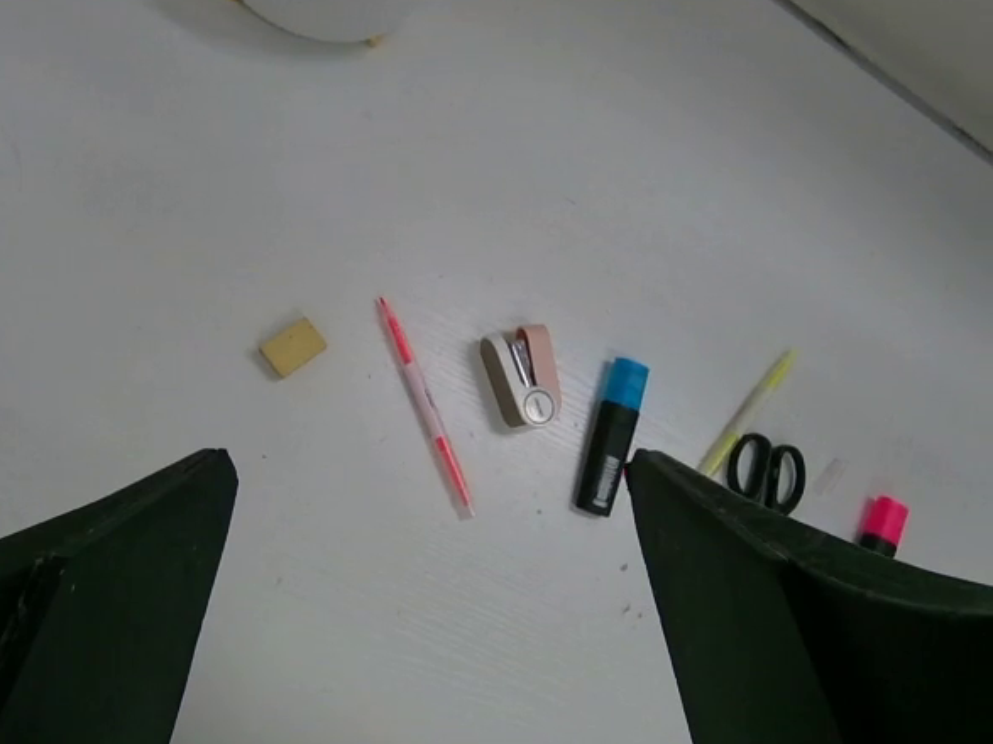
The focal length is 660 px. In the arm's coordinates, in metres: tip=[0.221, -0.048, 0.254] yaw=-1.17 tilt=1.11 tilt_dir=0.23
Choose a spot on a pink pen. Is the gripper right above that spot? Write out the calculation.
Pink pen: at (423, 406)
Spot straight below the gripper: (309, 497)
Offset right in the image ≈ 0.067 m
Offset up in the image ≈ 0.055 m
Image right, in the arm's axes = (cos(yaw), sin(yaw)) = (cos(-1.17), sin(-1.17)) = (0.390, -0.921)
Image up, in the arm's axes = (-sin(yaw), cos(yaw)) = (0.921, 0.390)
Move = offset right × image right + offset up × image up = 0.067 × (0.390, -0.921) + 0.055 × (0.921, 0.390) = (0.077, -0.040) m
New position = tip + move = (0.221, -0.048) + (0.077, -0.040) = (0.298, -0.088) m
Distance to move = √(0.077² + (-0.040)²) = 0.087 m
Lined up (within 0.02 m)? 0.087 ≥ 0.02, so no
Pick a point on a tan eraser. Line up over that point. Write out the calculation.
Tan eraser: at (293, 345)
Spot straight below the gripper: (309, 497)
Offset right in the image ≈ -0.014 m
Offset up in the image ≈ 0.085 m
Image right, in the arm's axes = (cos(yaw), sin(yaw)) = (cos(-1.17), sin(-1.17)) = (0.390, -0.921)
Image up, in the arm's axes = (-sin(yaw), cos(yaw)) = (0.921, 0.390)
Move = offset right × image right + offset up × image up = -0.014 × (0.390, -0.921) + 0.085 × (0.921, 0.390) = (0.073, 0.046) m
New position = tip + move = (0.221, -0.048) + (0.073, 0.046) = (0.294, -0.002) m
Distance to move = √(0.073² + 0.046²) = 0.086 m
Lined up before the move (within 0.02 m)? 0.086 ≥ 0.02, so no
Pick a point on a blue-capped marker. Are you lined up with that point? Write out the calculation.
Blue-capped marker: at (609, 435)
Spot straight below the gripper: (309, 497)
Offset right in the image ≈ 0.188 m
Offset up in the image ≈ 0.040 m
Image right, in the arm's axes = (cos(yaw), sin(yaw)) = (cos(-1.17), sin(-1.17)) = (0.390, -0.921)
Image up, in the arm's axes = (-sin(yaw), cos(yaw)) = (0.921, 0.390)
Move = offset right × image right + offset up × image up = 0.188 × (0.390, -0.921) + 0.040 × (0.921, 0.390) = (0.110, -0.158) m
New position = tip + move = (0.221, -0.048) + (0.110, -0.158) = (0.331, -0.206) m
Distance to move = √(0.110² + (-0.158)²) = 0.193 m
Lined up (within 0.02 m)? 0.193 ≥ 0.02, so no
